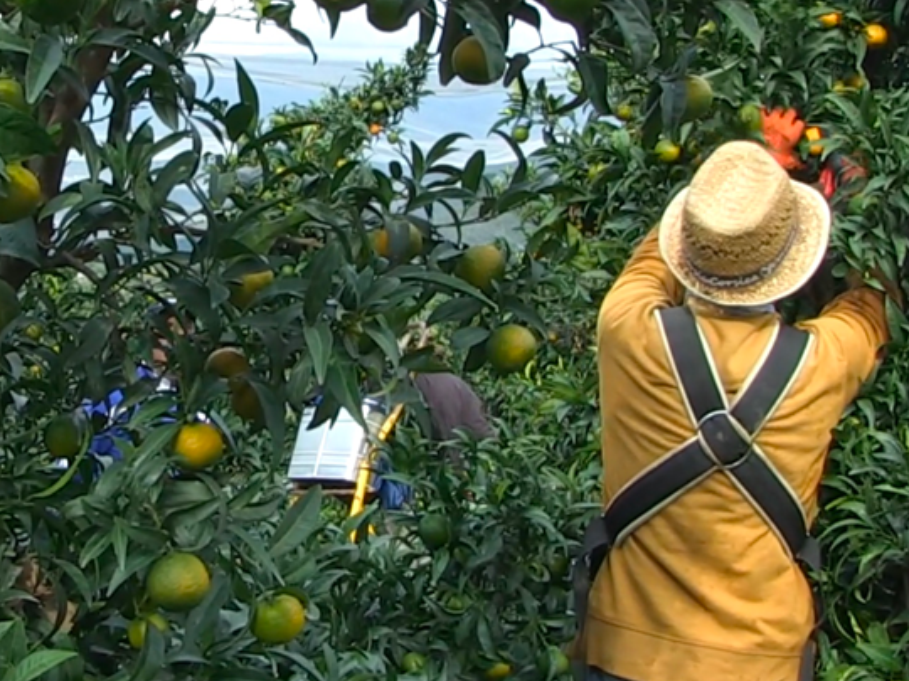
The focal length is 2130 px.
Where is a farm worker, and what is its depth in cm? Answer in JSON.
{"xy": [711, 530], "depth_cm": 368.0}
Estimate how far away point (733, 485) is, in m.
3.66
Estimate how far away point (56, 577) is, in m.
2.81
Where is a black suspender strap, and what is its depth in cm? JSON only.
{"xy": [712, 454], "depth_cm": 365.7}
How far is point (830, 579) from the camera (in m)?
3.68
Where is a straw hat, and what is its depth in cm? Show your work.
Position in the image: (744, 229)
Endpoints: (657, 239), (832, 219)
Size in pixels = √((832 − 657)² + (239 − 219)²) = 176 px
Actual size ≈ 29.5 cm
Distance from the camera = focal length × actual size ÷ size in pixels = 2130 × 29.5 ÷ 176 = 357.0 cm
